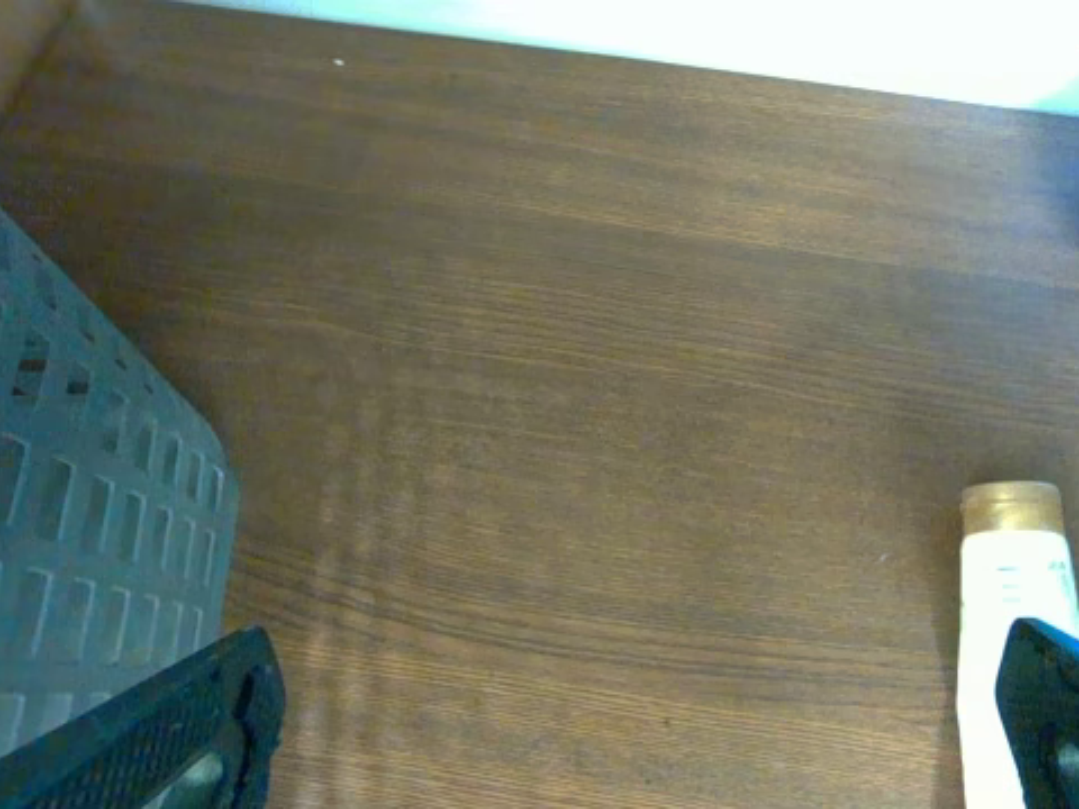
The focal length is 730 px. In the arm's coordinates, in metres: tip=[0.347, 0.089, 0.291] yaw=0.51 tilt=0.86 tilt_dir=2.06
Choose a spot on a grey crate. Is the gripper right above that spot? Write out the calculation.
Grey crate: pixel (82, 493)
Spot straight below the gripper: (631, 702)
Offset right in the image ≈ -0.202 m
Offset up in the image ≈ 0.066 m
Image right, in the arm's axes = (cos(yaw), sin(yaw)) = (cos(0.51), sin(0.51)) = (0.873, 0.488)
Image up, in the arm's axes = (-sin(yaw), cos(yaw)) = (-0.488, 0.873)
Move = offset right × image right + offset up × image up = -0.202 × (0.873, 0.488) + 0.066 × (-0.488, 0.873) = (-0.209, -0.041) m
Target = tip + move = (0.347, 0.089) + (-0.209, -0.041) = (0.138, 0.048) m
Distance to move = √((-0.209)² + (-0.041)²) = 0.213 m
Lined up (within 0.02 m)? 0.213 ≥ 0.02, so no
